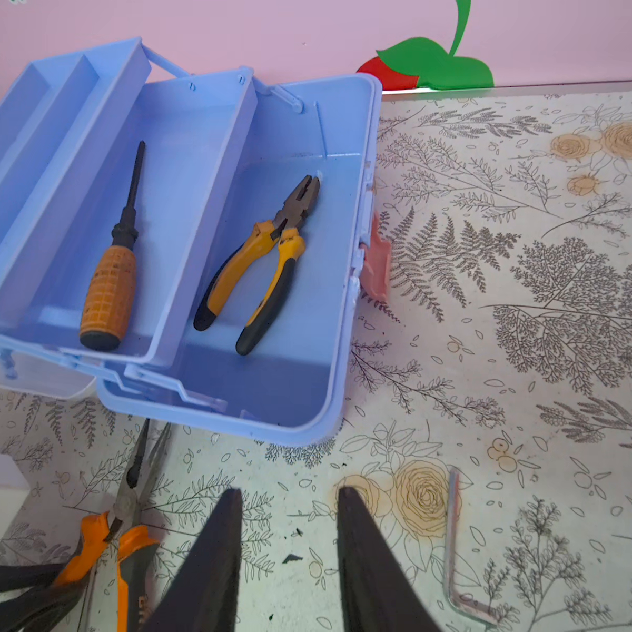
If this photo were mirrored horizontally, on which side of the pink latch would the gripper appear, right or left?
right
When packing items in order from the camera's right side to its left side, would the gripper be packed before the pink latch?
no
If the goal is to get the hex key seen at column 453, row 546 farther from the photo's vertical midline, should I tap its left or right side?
left
